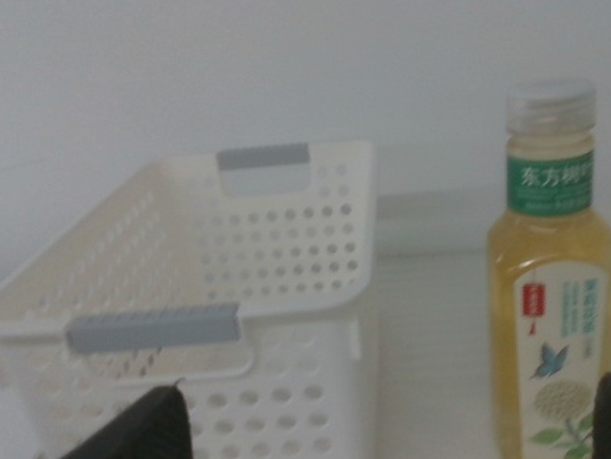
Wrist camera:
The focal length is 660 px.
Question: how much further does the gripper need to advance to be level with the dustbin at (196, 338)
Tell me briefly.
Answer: To be level with the dustbin at (196, 338), the gripper must still advance 142 millimeters.

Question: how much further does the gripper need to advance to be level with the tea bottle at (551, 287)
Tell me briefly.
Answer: To be level with the tea bottle at (551, 287), the gripper must still advance 180 millimeters.

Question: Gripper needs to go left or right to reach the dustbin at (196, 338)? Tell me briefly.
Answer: The dustbin at (196, 338) is positioned to the gripper's left.

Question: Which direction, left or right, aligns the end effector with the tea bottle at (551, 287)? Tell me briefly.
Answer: To bring the tool in line with the tea bottle at (551, 287), nudge it right.

